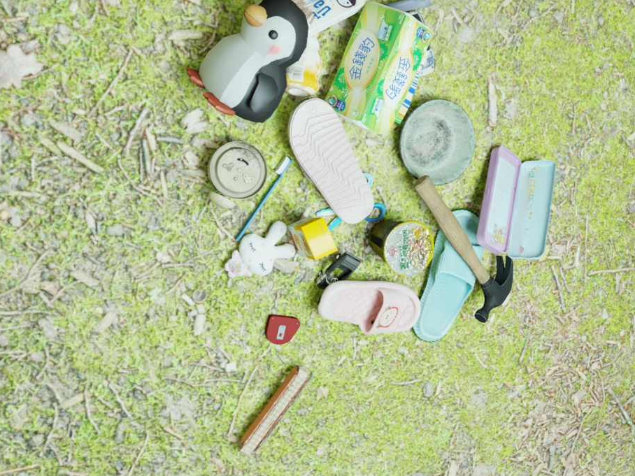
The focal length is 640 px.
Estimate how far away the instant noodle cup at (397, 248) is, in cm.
116.2
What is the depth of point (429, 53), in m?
1.118
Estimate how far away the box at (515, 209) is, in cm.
123.6
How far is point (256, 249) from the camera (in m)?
1.077
